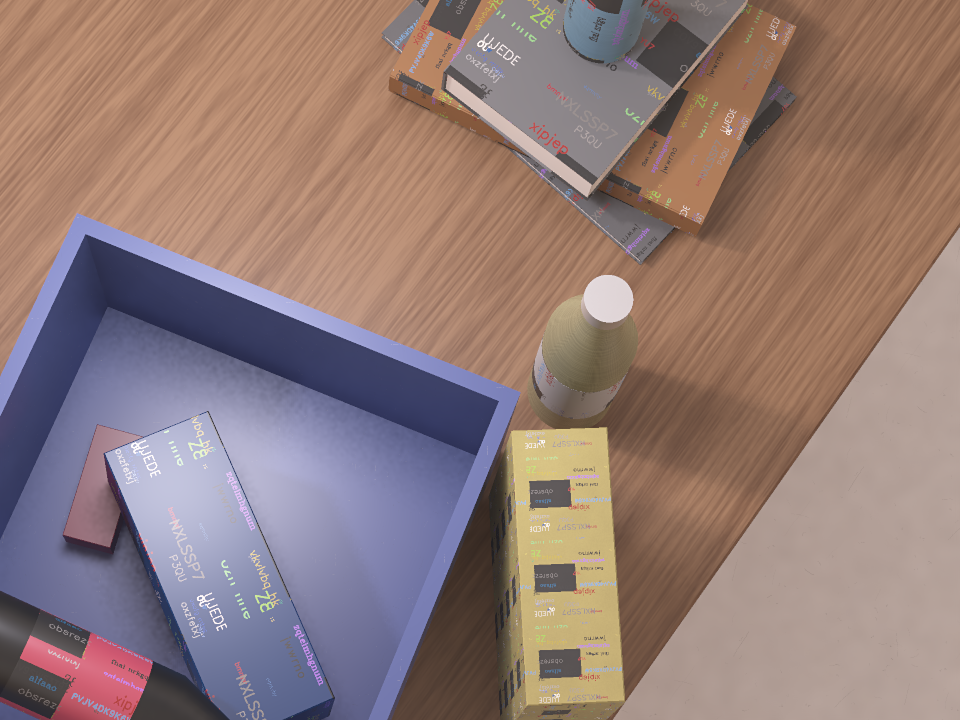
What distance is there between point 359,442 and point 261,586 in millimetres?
166

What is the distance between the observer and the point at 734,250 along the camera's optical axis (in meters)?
1.719

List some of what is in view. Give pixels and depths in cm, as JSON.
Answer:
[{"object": "bottle", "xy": [584, 355], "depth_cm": 152.1}, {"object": "box", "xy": [216, 575], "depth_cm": 153.3}]

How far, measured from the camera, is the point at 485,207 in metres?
1.715

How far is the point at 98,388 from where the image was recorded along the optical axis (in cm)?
166.1

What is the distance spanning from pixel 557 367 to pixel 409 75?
272mm

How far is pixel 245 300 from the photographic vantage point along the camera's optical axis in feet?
4.971

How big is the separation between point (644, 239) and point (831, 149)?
0.514 ft

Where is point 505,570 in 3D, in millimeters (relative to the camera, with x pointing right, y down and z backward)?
(16, 134, -1543)

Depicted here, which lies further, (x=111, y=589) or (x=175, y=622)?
(x=111, y=589)

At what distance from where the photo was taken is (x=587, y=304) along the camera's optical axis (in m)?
1.461

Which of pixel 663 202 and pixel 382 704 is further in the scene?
pixel 663 202

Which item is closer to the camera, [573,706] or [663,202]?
[573,706]

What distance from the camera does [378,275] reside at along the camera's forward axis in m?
1.697

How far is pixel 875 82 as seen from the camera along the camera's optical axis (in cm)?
175.8

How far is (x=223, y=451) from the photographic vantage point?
1.557m

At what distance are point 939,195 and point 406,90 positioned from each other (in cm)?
39.0

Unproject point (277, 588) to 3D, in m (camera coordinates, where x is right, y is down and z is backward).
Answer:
(-0.128, 0.145, -1.535)
